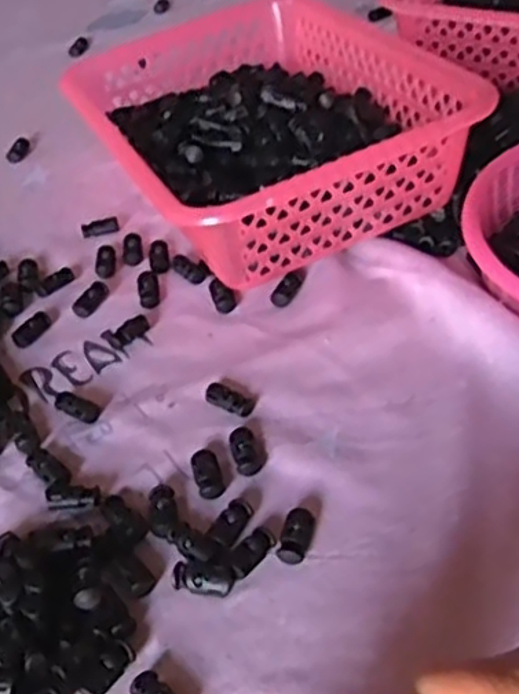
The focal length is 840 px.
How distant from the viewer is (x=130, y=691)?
13.29 inches

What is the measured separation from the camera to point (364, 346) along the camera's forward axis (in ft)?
1.627

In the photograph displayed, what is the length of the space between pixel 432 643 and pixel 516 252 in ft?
0.897

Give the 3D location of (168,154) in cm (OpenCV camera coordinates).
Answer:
(-6.1, -12.5, 56.9)

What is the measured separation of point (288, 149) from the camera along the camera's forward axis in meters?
0.568

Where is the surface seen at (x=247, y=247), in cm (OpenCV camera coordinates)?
(-0.8, -5.7, 50.4)

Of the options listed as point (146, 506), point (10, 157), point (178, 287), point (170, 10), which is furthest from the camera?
point (170, 10)

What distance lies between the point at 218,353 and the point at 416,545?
0.569ft

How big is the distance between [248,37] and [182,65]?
0.058 metres

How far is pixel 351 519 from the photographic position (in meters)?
0.405

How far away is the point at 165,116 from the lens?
60.7cm

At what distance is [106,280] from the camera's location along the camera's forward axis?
1.853ft

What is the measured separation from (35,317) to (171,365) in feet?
0.323

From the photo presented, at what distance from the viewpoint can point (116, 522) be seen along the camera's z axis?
15.90 inches

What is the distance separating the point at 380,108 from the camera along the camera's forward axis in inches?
24.41

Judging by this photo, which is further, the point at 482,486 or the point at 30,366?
the point at 30,366

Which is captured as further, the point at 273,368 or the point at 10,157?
the point at 10,157

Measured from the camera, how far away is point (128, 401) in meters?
0.474

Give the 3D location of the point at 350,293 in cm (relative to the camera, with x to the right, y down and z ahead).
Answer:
(5.7, -3.2, 53.8)

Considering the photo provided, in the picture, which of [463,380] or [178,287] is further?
[178,287]

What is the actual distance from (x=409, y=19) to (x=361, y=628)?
0.526 metres

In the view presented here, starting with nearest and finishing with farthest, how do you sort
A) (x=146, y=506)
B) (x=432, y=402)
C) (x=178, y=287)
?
(x=146, y=506)
(x=432, y=402)
(x=178, y=287)

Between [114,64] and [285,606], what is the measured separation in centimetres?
48.0
